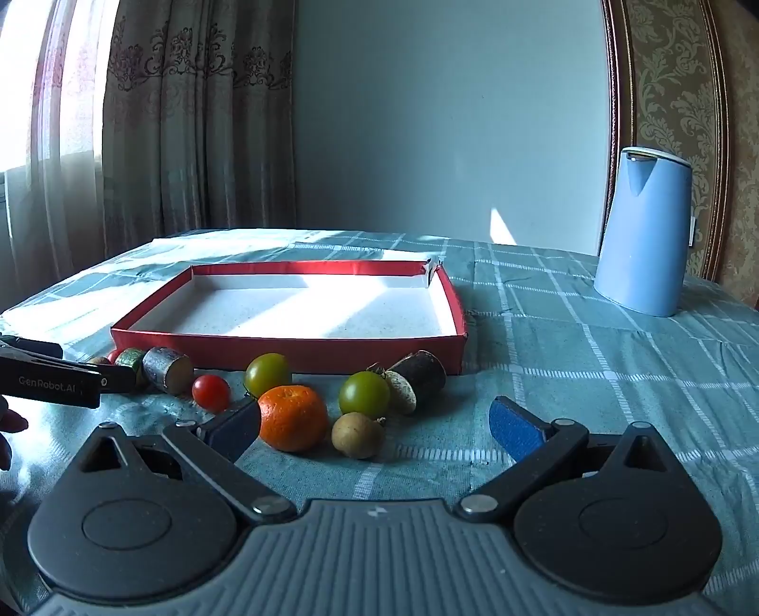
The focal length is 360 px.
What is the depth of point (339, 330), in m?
0.345
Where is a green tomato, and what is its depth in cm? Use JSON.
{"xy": [365, 392], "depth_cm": 21.5}
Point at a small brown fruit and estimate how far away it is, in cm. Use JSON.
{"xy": [356, 435], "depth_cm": 18.8}
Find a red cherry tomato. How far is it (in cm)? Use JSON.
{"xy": [212, 392], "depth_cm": 22.0}
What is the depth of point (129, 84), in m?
0.752
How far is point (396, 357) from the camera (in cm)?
26.6
